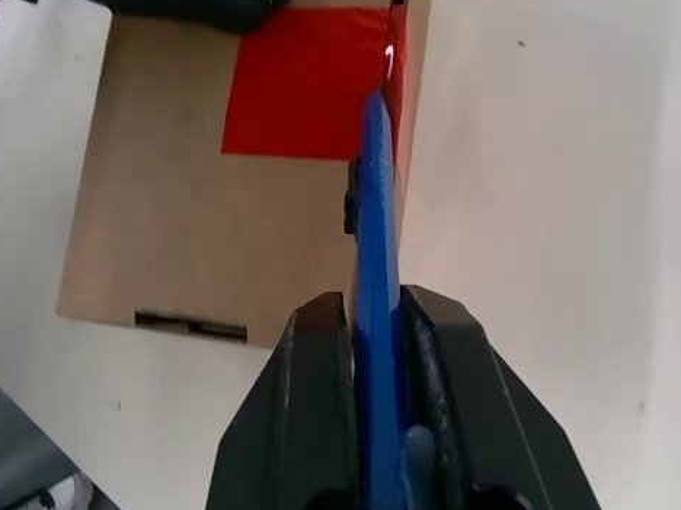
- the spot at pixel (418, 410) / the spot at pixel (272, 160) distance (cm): 10.4
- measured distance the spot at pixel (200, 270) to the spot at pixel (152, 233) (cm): 2.0
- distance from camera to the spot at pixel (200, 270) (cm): 16.3
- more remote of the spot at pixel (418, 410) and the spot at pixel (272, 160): spot at pixel (272, 160)
